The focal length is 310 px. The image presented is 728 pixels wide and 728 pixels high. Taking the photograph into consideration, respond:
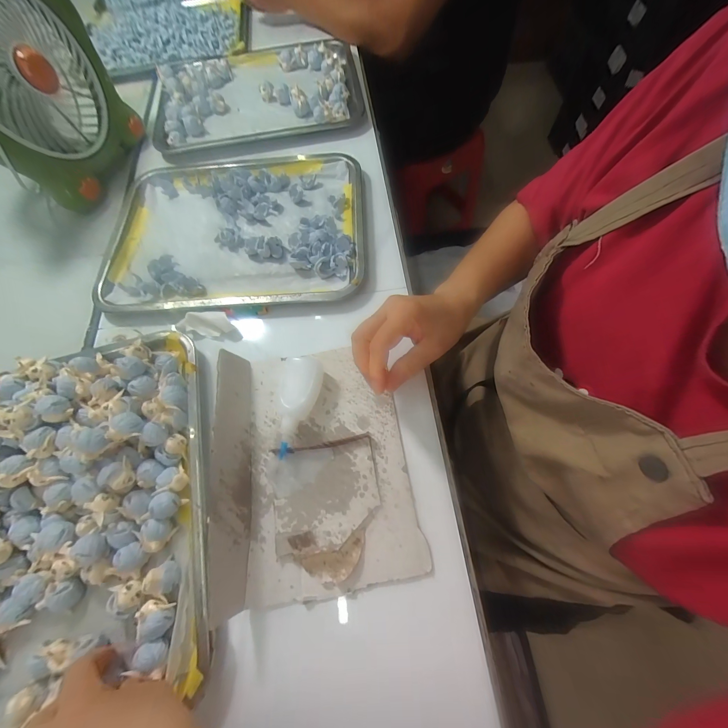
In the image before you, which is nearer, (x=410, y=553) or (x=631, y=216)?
(x=631, y=216)

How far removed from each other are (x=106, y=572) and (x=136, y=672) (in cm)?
8.0

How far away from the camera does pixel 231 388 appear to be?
1.049 ft

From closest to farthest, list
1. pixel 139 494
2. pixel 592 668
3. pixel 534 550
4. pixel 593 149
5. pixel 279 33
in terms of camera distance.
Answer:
1. pixel 593 149
2. pixel 139 494
3. pixel 534 550
4. pixel 592 668
5. pixel 279 33

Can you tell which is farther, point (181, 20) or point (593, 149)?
point (181, 20)

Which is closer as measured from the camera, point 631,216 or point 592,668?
point 631,216

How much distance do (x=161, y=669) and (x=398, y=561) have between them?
20.6cm

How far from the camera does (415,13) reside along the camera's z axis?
2.017 feet

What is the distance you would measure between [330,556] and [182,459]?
178mm

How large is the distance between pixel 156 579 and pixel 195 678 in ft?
0.261

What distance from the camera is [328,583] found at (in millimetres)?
271

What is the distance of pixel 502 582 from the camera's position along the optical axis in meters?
0.350

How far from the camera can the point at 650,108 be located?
0.664ft

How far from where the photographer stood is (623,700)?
37.7 centimetres

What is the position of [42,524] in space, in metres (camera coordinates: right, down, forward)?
(-0.293, 0.146, 0.283)

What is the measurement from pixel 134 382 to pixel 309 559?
0.819ft

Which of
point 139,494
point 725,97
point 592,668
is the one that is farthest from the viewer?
point 592,668

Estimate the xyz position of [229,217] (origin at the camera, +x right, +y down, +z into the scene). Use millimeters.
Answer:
(-191, -208, 440)

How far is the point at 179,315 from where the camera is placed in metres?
0.385

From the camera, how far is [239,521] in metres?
0.282

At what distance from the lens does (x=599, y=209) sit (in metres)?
0.225

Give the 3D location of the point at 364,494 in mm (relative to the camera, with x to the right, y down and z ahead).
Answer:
(0, 124, 296)
